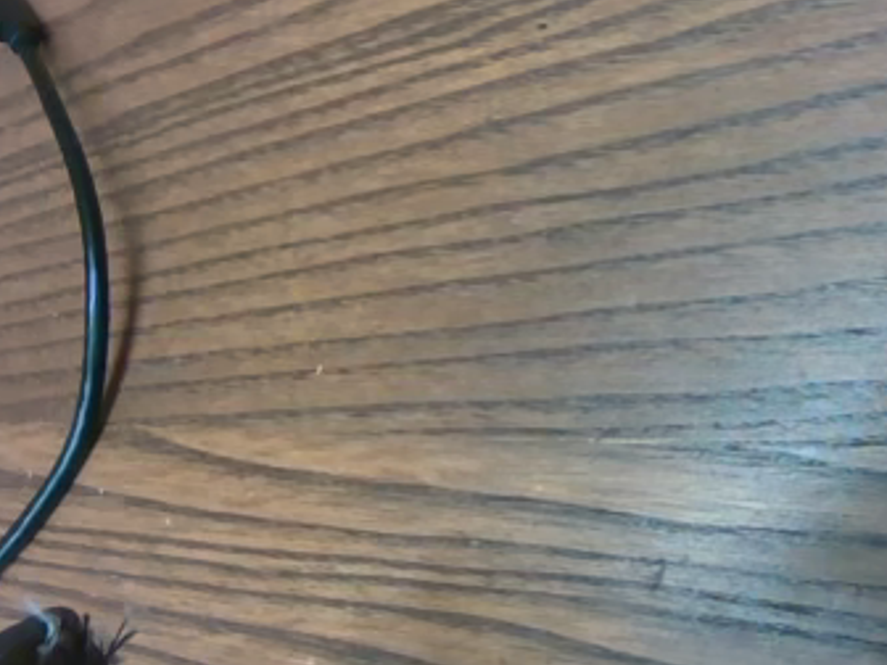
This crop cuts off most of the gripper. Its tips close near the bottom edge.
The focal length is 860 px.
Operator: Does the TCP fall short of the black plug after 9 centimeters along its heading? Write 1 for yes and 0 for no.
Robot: 1
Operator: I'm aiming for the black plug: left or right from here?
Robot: left
